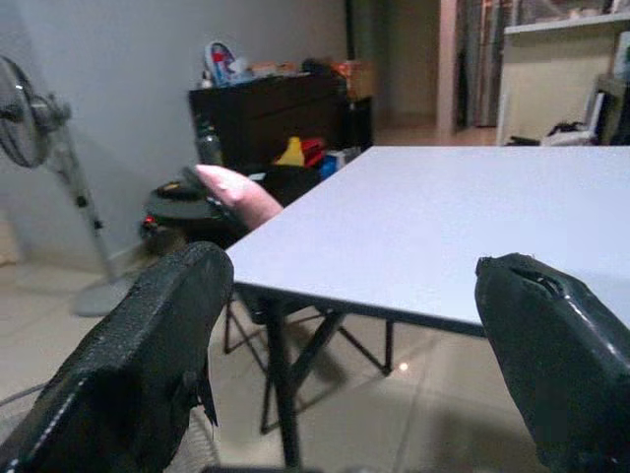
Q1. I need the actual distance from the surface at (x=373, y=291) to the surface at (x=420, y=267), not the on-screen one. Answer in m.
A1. 0.078 m

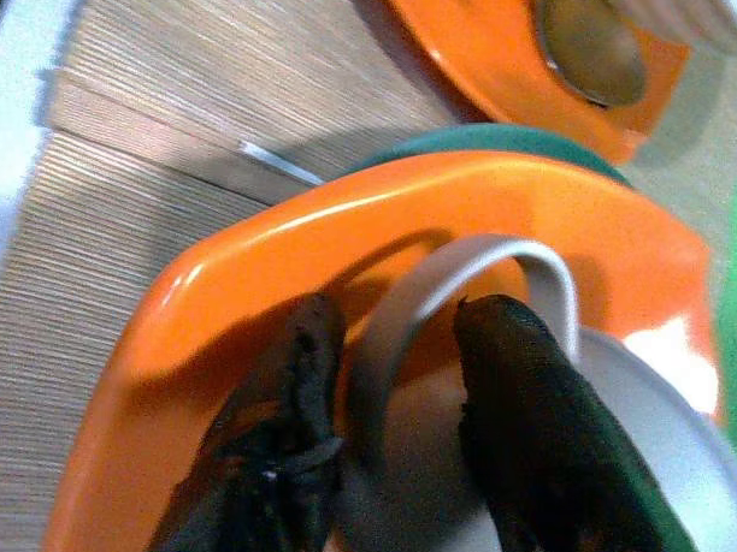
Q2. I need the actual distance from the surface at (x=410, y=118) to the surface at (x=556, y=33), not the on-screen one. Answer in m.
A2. 0.070 m

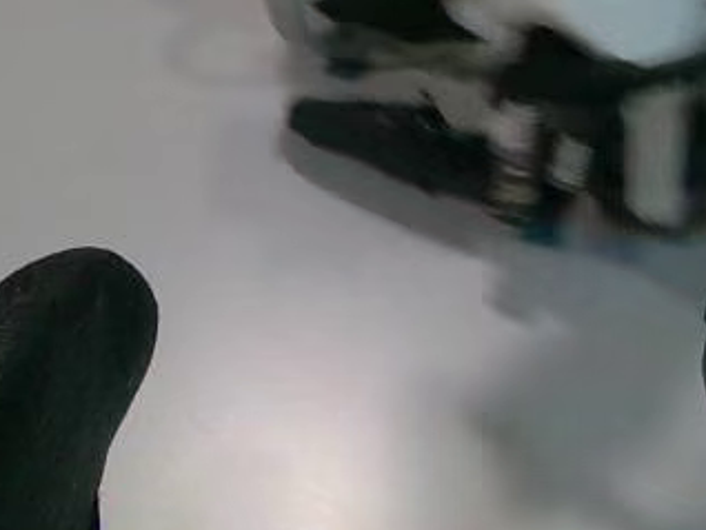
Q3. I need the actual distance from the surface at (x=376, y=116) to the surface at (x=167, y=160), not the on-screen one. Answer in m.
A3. 0.065 m

